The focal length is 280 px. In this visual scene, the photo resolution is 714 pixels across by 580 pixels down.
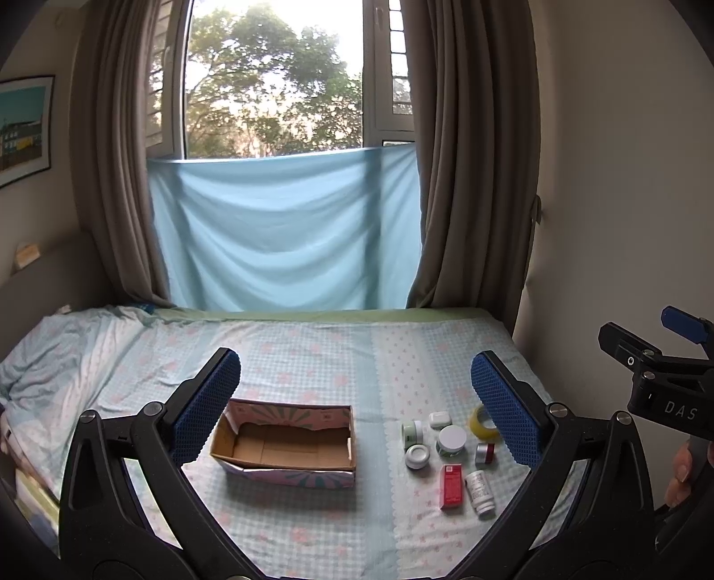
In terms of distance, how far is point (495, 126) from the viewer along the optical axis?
794 mm

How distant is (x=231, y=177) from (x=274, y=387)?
86.2cm

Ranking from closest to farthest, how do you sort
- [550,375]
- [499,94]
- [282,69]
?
[499,94]
[550,375]
[282,69]

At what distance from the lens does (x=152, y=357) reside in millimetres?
780

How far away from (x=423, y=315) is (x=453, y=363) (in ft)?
0.892

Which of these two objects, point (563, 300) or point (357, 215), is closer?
point (563, 300)

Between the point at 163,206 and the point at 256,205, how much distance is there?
509 millimetres

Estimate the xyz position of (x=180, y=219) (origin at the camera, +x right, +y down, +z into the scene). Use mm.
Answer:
(-850, -262, 1111)

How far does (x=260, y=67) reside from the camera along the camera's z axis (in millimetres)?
881

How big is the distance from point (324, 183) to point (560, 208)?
92.5 cm

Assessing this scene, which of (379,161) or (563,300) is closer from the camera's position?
(563,300)

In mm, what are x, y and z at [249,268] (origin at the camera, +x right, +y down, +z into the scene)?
(-507, -23, 1226)

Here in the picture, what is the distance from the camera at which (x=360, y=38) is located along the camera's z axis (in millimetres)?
843

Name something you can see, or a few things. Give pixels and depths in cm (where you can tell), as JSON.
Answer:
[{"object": "rumpled blanket", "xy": [67, 348]}, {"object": "yellow tape roll", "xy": [482, 422], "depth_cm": 59.6}, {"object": "white pill bottle", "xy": [480, 493], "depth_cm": 38.7}, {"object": "blue cloth", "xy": [286, 232], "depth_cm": 116.0}, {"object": "white-lidded jar", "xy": [452, 440], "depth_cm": 52.1}, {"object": "red-and-silver jar", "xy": [485, 453], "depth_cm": 47.4}]

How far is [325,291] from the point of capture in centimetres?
128.4

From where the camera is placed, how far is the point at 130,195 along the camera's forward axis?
0.838m

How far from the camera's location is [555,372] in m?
0.772

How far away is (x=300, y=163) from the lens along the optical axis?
104.1 cm
